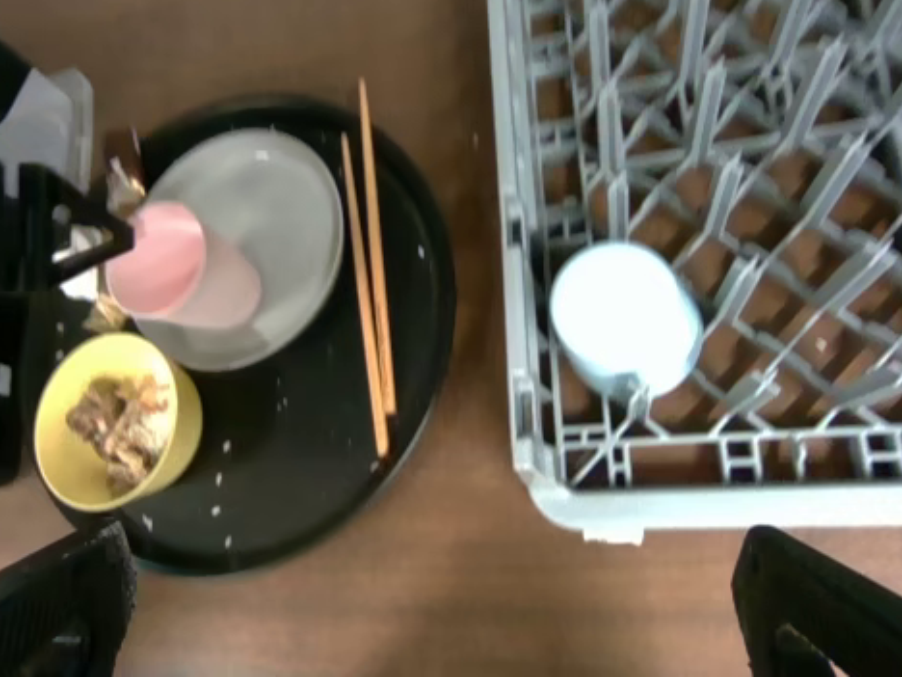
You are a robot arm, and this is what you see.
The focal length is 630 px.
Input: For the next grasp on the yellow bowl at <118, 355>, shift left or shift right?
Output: Confirmed: left.
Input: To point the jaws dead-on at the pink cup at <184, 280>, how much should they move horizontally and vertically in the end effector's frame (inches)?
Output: Aligning the claw with the pink cup at <184, 280> in gripper coordinates takes 6.0 inches to the left and 2.5 inches down.
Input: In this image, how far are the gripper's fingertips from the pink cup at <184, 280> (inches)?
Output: roughly 13.3 inches
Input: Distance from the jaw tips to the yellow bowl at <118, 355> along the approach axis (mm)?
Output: Approx. 335 millimetres.
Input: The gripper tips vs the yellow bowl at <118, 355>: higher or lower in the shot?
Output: The gripper tips are lower in the shot.
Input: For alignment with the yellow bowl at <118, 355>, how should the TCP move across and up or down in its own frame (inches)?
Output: Go 8.9 inches to the left and 5.4 inches down.
